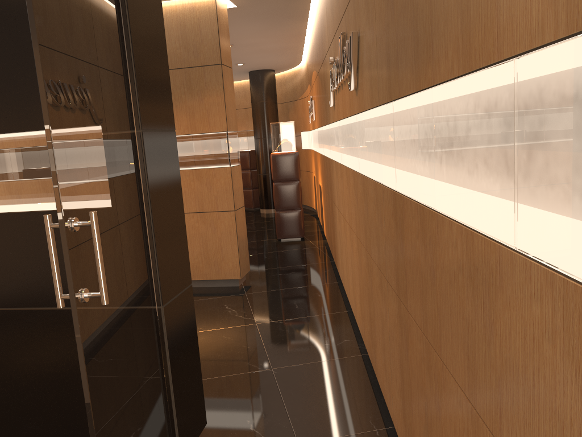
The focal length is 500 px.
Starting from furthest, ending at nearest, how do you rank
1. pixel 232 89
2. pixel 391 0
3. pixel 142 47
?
pixel 232 89, pixel 142 47, pixel 391 0

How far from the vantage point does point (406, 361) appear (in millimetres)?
2332

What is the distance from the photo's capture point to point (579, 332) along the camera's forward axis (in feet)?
2.79

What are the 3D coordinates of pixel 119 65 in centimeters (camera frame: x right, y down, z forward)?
(-76, -68, 223)

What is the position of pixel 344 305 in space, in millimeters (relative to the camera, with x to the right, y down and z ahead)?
(545, 888, 5166)

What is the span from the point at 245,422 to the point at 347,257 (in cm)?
205

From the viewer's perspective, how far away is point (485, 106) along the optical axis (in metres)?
1.20

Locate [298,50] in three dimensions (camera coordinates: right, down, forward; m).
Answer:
(0.13, -3.10, 9.30)

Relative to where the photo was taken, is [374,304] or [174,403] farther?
[374,304]

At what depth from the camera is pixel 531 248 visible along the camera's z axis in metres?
1.02

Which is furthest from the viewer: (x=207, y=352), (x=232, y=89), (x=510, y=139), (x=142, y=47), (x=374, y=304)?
(x=232, y=89)

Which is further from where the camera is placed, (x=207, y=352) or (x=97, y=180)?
(x=207, y=352)

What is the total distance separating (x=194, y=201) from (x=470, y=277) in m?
4.90

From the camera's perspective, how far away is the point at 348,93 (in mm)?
3817

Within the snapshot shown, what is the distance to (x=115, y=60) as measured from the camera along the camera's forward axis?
7.14ft

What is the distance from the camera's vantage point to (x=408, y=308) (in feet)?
7.25

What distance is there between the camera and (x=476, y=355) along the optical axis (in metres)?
1.38

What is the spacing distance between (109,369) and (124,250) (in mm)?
494

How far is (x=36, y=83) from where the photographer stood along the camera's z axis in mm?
2456

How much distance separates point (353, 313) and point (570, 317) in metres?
4.11

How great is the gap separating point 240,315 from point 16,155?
2.98 metres

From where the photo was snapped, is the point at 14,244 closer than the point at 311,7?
Yes

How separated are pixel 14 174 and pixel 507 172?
2390mm
